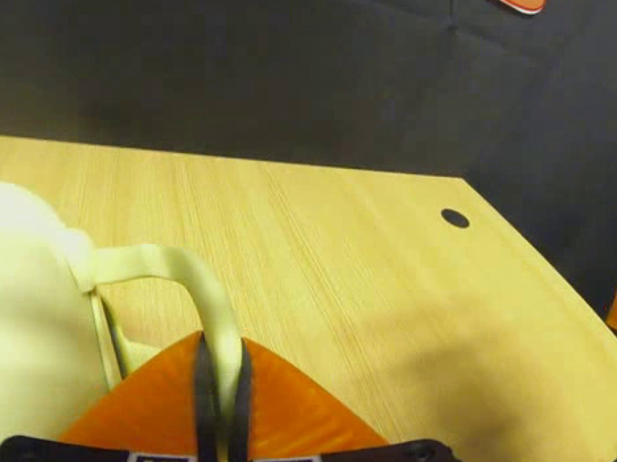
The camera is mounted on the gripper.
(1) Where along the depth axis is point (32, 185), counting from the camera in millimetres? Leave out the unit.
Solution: 456
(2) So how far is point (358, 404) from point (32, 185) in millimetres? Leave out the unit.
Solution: 478
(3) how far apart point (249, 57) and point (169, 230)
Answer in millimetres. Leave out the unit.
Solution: 279
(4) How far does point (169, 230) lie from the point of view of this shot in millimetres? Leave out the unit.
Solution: 485
